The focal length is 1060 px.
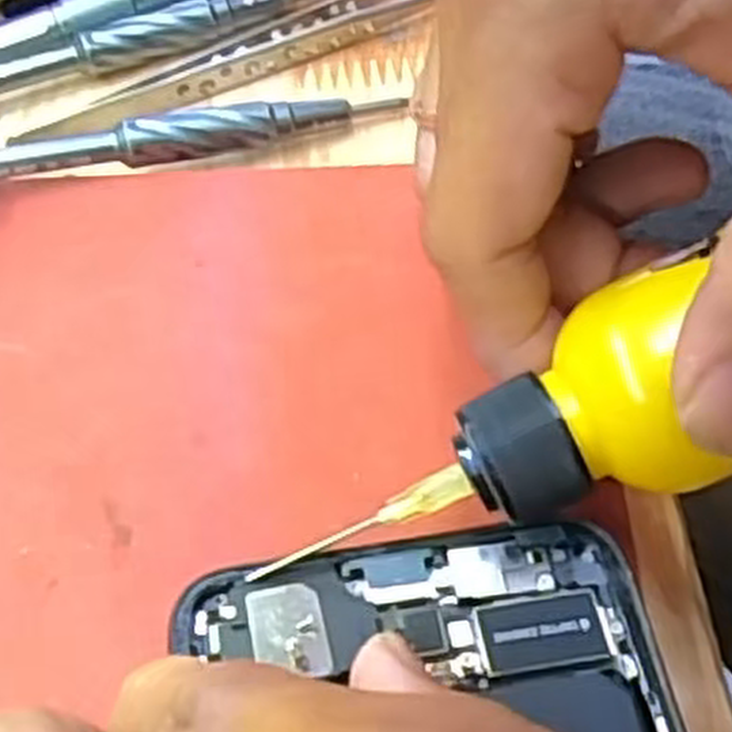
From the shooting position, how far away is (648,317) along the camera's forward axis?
17.0 centimetres

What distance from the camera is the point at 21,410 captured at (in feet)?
0.669

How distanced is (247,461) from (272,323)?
32 mm

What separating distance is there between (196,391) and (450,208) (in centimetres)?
6.9

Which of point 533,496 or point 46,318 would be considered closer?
point 533,496

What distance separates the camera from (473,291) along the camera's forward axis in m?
0.175

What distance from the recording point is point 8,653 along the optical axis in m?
0.179

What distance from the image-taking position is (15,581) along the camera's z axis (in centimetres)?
18.6

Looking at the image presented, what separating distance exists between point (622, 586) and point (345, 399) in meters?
0.061

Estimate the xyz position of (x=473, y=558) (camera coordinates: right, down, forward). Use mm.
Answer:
(18, 33, 184)

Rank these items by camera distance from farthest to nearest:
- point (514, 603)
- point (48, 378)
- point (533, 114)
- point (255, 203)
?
1. point (255, 203)
2. point (48, 378)
3. point (514, 603)
4. point (533, 114)

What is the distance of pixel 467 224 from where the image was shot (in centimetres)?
16.7

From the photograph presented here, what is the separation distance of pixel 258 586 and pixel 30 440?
55 millimetres

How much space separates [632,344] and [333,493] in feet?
0.198

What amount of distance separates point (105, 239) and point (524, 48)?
113 millimetres

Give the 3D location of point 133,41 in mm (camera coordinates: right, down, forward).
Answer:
(-58, -80, 257)

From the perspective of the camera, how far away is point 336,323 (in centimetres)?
21.5

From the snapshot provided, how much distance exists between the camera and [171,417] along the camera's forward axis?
0.204 meters

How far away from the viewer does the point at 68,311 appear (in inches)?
8.54

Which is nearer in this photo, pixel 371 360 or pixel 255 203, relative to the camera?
pixel 371 360

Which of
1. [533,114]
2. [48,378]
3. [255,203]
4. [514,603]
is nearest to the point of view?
[533,114]

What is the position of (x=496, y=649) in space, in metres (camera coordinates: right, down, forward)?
(0.021, 0.046, 0.175)

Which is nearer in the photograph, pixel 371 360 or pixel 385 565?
pixel 385 565
